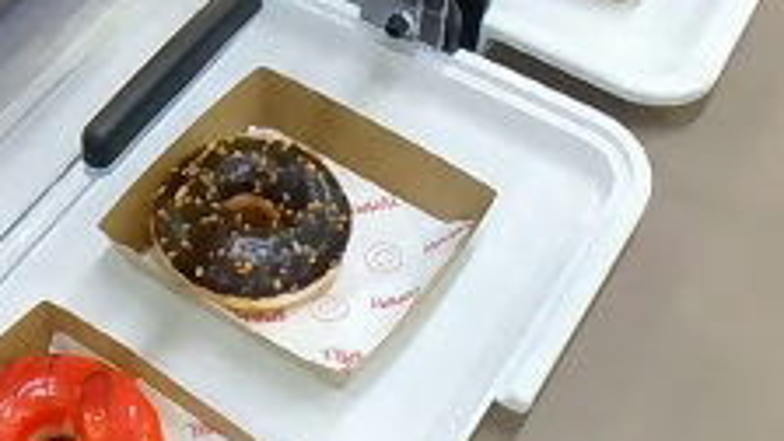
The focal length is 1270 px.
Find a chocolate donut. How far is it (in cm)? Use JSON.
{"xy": [250, 218], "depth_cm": 58.3}
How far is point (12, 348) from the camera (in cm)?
54.4
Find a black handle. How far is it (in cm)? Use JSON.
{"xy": [225, 15], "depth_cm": 41.6}
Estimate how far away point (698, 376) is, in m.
0.59
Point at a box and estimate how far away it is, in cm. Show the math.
Location: (421, 183)
Opposite edges: (175, 145), (428, 296)
Apparent span = sqrt((428 - 175)**2 + (296 - 145)**2) = 295 px
Actual span ~ 14.2 cm
Depth = focal length * actual span / apparent span = 1270 * 14.2 / 295 = 61.1 cm
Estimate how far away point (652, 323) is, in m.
0.60
